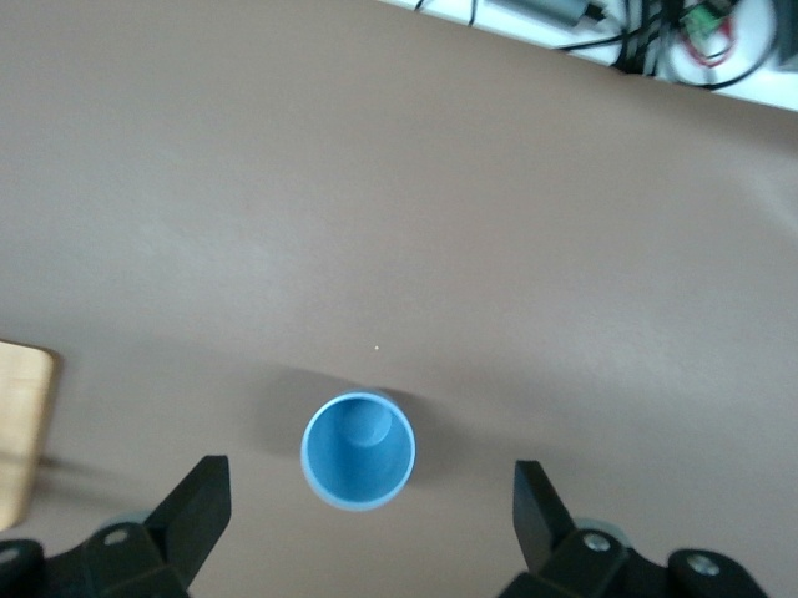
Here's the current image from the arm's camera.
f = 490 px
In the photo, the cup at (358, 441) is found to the left of the gripper.
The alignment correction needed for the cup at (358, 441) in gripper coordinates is 3.1 cm left and 8.7 cm down.
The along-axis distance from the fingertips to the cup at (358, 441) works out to 26.9 cm.
